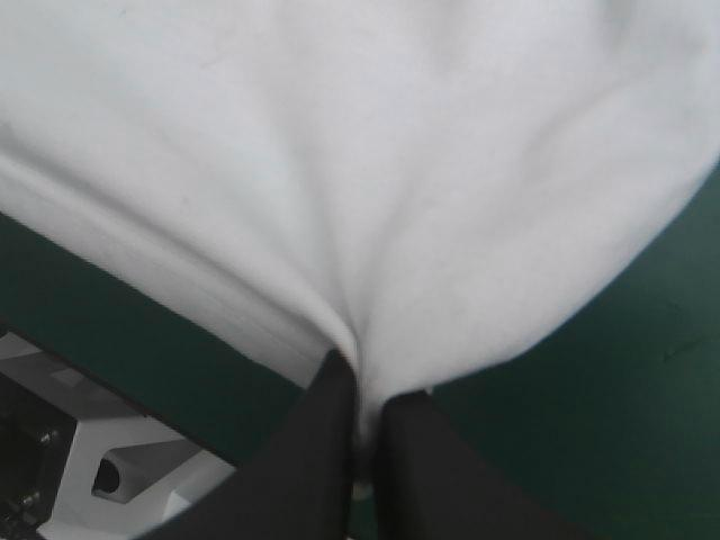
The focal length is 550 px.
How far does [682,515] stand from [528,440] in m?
0.04

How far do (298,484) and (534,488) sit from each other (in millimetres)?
116

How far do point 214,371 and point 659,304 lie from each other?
13.0 centimetres

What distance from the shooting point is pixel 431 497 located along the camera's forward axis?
0.223ft

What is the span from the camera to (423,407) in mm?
93

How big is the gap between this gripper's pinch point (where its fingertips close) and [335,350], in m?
0.01

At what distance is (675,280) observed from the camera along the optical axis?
146 mm

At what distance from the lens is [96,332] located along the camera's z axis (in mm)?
186

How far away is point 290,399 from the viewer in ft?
0.55

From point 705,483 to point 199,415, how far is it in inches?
5.74

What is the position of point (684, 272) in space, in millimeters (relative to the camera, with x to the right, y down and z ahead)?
(84, 7, 145)

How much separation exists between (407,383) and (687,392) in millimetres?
91

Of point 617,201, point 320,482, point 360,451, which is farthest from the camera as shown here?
point 617,201

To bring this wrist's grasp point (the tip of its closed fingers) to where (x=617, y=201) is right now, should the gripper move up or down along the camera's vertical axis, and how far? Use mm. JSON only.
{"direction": "up", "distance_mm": 43}

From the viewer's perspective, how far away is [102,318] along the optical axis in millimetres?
185

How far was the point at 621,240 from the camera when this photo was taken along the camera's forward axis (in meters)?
0.14

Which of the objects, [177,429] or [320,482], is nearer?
[320,482]

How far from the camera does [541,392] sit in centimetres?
15.8

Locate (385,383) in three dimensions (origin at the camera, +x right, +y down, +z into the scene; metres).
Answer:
(0.005, 0.025, 0.101)

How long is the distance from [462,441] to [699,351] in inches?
3.76

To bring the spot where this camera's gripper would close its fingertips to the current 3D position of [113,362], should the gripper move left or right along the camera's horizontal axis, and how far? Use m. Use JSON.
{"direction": "left", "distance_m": 0.082}

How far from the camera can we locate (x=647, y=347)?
5.87 inches

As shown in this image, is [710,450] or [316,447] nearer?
[316,447]

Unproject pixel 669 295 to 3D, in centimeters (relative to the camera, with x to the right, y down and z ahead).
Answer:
(8.1, 1.3, 14.6)

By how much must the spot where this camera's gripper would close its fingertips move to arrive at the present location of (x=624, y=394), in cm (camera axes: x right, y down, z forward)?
(7.1, 0.9, 3.0)

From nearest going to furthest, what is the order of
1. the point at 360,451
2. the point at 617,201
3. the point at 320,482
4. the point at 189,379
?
the point at 320,482 → the point at 360,451 → the point at 617,201 → the point at 189,379

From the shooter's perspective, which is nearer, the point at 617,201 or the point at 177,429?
the point at 617,201
